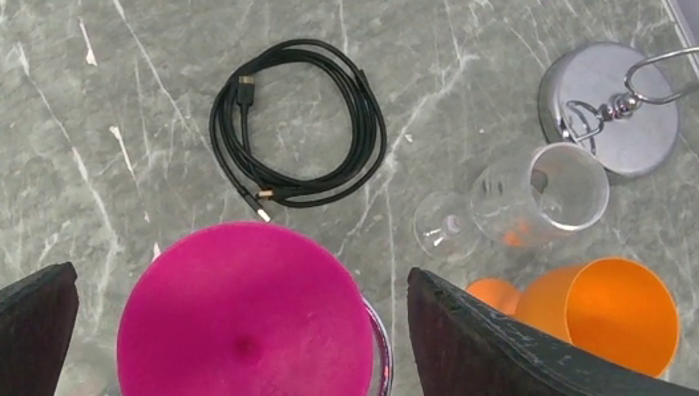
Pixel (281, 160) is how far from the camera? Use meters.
0.529 m.
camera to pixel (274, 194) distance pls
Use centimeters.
51.2 cm.
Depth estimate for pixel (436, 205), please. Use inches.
22.2 in.
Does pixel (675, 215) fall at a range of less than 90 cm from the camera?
Yep.
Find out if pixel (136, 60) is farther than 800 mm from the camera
Nope.
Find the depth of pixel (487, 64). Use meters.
0.612 m.
